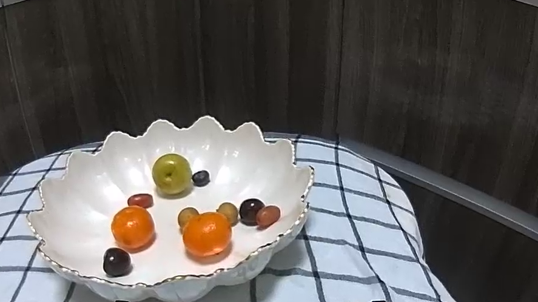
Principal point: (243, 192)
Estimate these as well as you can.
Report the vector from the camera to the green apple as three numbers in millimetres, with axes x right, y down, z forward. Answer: (-90, -38, 424)
